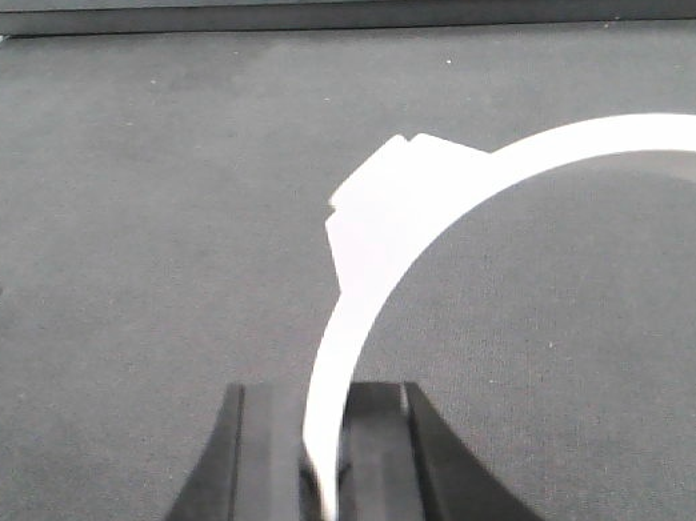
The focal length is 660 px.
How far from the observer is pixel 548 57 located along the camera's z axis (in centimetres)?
80.5

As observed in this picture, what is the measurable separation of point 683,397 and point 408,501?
0.40 metres

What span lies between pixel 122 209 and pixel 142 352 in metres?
0.21

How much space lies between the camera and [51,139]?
2.615 ft

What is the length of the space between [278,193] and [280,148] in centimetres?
8.7

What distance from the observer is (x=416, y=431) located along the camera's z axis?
0.10 meters

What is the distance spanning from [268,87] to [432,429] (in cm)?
78.6

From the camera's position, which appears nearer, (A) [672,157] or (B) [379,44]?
(A) [672,157]

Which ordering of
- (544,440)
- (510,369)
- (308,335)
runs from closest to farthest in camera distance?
(544,440), (510,369), (308,335)

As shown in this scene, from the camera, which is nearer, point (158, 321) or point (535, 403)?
point (535, 403)

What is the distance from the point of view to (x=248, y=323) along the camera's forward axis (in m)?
0.52

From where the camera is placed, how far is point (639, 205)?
573 mm

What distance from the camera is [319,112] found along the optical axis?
0.77m

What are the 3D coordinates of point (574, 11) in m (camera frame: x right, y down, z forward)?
(0.288, -0.319, 0.861)

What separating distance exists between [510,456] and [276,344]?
7.38 inches

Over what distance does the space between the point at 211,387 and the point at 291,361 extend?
0.06m

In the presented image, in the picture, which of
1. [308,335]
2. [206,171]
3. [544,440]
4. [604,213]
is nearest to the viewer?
[544,440]

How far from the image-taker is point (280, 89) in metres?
0.83

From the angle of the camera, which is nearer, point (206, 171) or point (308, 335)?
point (308, 335)

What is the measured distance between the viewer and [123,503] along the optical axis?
41.3cm

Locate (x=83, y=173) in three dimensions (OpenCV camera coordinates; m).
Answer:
(-0.295, -0.097, 0.728)

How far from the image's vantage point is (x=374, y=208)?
5.63 inches

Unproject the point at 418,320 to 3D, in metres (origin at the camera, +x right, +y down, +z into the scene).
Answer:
(0.053, 0.046, 0.504)
